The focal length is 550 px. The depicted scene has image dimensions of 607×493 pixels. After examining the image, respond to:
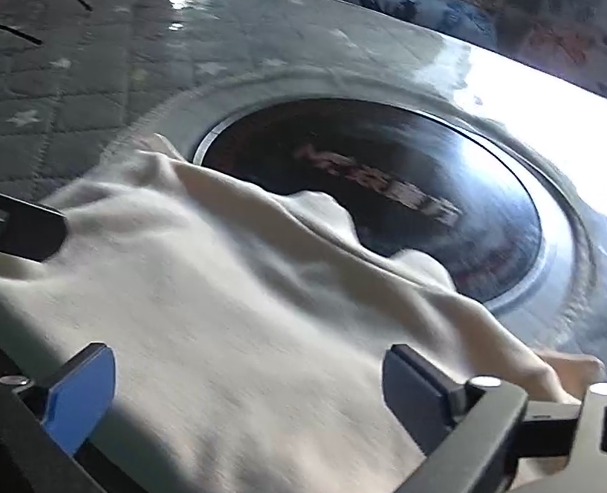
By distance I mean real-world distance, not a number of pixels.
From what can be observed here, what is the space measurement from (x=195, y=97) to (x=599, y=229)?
31.3 cm

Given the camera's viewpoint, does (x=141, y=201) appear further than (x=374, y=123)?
No

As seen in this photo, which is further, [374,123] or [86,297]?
[374,123]

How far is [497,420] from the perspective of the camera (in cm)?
8.2

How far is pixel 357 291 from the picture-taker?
9.89 inches

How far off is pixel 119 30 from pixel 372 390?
0.446 m

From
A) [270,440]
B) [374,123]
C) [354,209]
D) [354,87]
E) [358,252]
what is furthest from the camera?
[354,87]

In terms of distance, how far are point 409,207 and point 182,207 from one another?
0.146m

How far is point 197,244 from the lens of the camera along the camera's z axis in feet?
0.829

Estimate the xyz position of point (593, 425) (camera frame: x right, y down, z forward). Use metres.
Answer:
(0.047, 0.029, 0.076)

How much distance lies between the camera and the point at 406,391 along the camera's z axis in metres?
0.123

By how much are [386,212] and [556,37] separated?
158.2 centimetres

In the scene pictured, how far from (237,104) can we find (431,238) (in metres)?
0.183

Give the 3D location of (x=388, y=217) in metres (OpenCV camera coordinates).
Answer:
(0.052, -0.017, 0.331)

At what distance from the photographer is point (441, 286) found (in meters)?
0.273

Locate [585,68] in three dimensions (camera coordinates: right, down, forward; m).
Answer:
(0.904, -0.544, 1.521)

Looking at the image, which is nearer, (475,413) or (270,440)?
(475,413)

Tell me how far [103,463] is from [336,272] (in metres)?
0.133

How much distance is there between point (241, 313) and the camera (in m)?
0.225

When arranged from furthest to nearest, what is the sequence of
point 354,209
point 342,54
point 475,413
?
point 342,54 → point 354,209 → point 475,413

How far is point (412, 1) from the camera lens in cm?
160.9

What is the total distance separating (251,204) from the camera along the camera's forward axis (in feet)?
0.921

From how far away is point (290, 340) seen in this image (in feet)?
0.720
